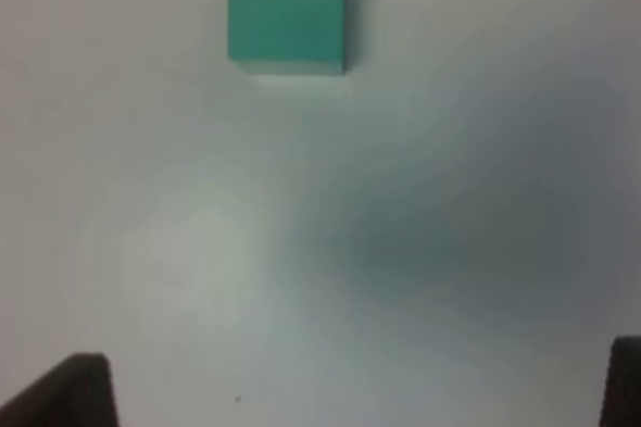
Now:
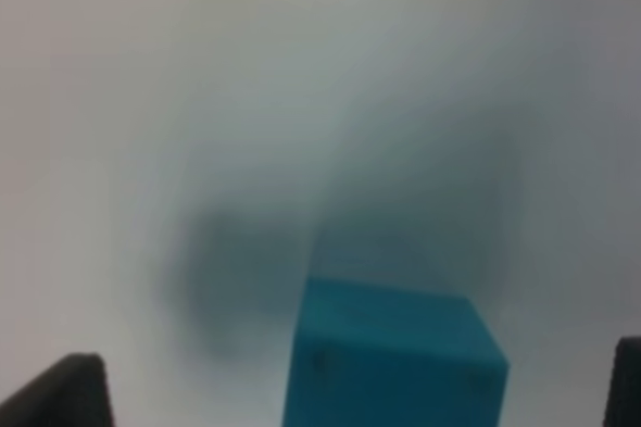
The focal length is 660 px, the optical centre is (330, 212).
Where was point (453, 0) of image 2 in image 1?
out of view
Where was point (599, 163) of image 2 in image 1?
out of view
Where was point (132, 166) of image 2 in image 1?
out of view
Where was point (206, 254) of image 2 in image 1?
out of view
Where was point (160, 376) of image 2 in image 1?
out of view
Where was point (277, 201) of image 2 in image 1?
out of view
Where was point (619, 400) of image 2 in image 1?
on the gripper
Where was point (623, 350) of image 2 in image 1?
on the gripper
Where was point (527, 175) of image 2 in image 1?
out of view
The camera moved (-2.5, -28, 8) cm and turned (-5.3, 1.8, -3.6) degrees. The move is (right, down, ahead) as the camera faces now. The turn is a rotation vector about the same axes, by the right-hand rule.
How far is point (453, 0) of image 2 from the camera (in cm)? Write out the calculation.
Match in image 1: out of view, so can't triangulate
Depth ~ 14.8 cm
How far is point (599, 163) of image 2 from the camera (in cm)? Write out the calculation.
Match in image 1: out of view, so can't triangulate
Depth ~ 15.3 cm
